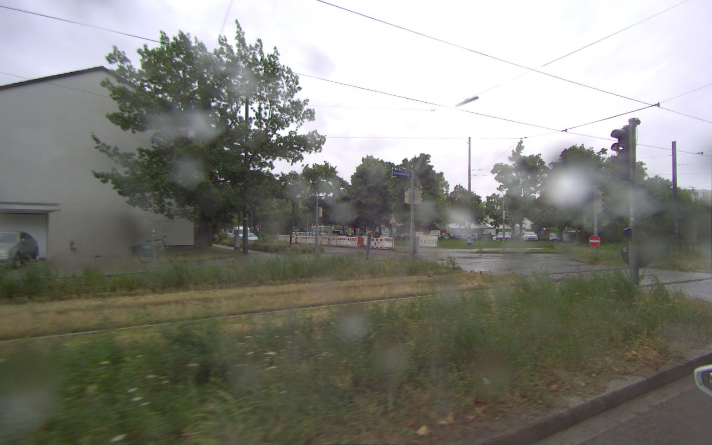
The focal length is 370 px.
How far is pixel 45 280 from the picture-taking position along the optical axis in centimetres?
838

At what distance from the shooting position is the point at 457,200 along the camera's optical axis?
2456 inches

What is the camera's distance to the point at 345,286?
8.96 meters

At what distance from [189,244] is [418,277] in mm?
21462

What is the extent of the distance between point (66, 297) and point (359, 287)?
6317 mm

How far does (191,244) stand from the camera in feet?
77.1

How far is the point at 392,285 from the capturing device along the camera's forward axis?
365 inches

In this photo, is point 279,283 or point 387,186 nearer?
point 279,283

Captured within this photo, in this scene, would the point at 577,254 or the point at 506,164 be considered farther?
the point at 506,164

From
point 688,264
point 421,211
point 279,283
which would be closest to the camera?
point 279,283

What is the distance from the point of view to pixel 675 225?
4198cm

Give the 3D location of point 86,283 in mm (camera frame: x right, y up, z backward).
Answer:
(-6371, -1320, -8542)

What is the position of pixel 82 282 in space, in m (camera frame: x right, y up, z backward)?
(-6.45, -1.29, -8.54)

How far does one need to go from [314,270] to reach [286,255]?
1.25 metres

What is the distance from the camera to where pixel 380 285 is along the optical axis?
29.0 ft

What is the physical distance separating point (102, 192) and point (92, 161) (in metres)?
2.01

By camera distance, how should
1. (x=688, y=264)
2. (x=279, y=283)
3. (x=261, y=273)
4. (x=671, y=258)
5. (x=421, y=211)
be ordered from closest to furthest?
(x=279, y=283) → (x=261, y=273) → (x=688, y=264) → (x=671, y=258) → (x=421, y=211)

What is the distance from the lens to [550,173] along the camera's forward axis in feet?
125

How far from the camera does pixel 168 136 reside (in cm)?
2154

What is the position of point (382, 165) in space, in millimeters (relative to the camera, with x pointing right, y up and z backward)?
(3219, 7939, -50440)

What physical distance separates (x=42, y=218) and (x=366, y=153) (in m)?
39.8

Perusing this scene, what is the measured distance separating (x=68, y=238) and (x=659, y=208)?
55.4m

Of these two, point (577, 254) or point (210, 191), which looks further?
point (577, 254)
